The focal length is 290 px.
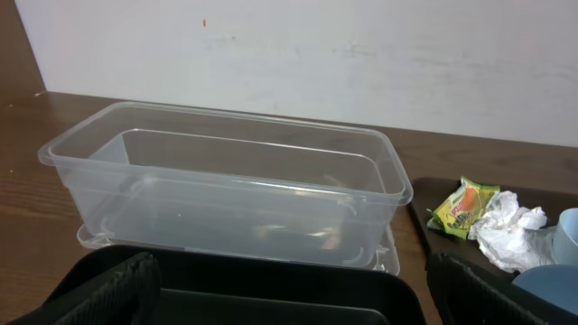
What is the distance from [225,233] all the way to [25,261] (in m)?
0.189

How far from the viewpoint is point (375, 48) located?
535mm

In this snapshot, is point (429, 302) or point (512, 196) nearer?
point (429, 302)

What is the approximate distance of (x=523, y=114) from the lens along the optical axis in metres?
0.580

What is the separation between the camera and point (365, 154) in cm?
34.1

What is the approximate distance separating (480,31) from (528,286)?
449 mm

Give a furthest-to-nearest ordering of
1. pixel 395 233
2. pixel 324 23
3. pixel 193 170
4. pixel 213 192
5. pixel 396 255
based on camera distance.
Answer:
pixel 324 23 > pixel 193 170 > pixel 395 233 > pixel 396 255 > pixel 213 192

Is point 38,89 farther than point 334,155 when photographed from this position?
Yes

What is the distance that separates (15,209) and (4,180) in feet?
0.244

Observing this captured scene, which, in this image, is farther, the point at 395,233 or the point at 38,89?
the point at 38,89

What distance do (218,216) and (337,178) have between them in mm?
162

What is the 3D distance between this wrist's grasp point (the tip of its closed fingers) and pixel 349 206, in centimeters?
16.0

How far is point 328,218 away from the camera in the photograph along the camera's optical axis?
0.855ft

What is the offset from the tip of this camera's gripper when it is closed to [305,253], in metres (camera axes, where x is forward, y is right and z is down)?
(0.196, 0.015, 0.056)

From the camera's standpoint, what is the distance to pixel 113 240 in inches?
11.70

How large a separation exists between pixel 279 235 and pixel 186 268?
0.086 meters

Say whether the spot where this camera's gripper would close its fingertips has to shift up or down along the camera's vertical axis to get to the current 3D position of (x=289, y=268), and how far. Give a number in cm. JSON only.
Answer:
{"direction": "down", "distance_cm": 5.3}

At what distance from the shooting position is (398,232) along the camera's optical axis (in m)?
0.346

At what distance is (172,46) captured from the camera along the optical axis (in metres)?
0.553

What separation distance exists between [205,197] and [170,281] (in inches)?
3.11

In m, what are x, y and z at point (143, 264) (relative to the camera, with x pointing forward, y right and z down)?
(0.090, -0.046, 0.031)

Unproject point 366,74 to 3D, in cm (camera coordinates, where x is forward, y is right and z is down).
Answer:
(55.9, 14.3, -17.0)

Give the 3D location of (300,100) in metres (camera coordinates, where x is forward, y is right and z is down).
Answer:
(0.593, 0.018, -0.126)

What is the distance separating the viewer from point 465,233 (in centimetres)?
33.1

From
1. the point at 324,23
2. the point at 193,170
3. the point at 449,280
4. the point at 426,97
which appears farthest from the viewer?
the point at 426,97

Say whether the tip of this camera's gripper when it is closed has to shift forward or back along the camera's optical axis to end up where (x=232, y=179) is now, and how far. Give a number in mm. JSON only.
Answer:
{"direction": "forward", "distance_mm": 144}

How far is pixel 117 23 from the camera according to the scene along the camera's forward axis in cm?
53.7
